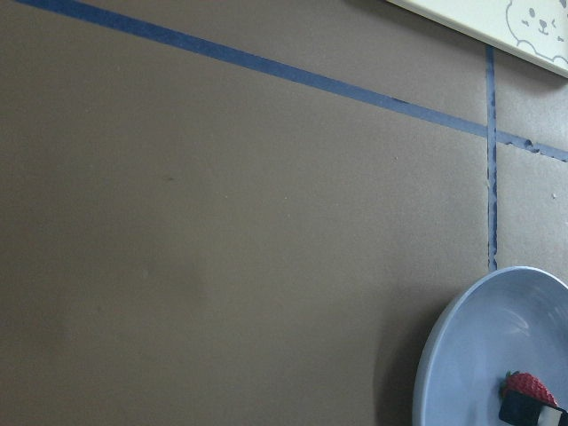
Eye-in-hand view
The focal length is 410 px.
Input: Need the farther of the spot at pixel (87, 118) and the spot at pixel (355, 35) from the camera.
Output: the spot at pixel (355, 35)
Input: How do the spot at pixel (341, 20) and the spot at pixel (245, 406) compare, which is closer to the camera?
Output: the spot at pixel (245, 406)
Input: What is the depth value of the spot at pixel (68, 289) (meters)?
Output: 0.203 m
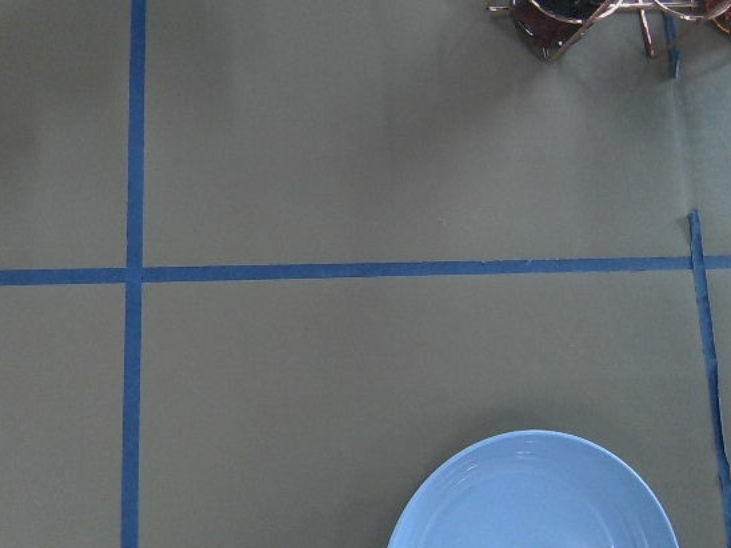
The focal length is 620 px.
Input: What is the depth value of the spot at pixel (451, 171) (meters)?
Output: 0.421 m
